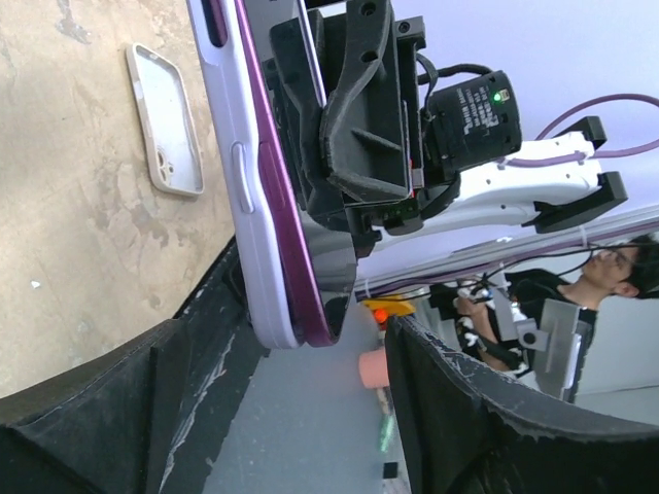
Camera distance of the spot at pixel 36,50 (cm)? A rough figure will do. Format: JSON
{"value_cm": 32}
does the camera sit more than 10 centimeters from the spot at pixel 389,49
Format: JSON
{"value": true}
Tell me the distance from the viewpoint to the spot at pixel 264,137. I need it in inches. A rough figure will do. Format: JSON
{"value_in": 4}
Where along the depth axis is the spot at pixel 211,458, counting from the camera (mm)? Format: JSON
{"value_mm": 376}
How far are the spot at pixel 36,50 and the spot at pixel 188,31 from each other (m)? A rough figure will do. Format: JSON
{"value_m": 0.26}
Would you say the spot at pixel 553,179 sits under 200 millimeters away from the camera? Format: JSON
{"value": false}
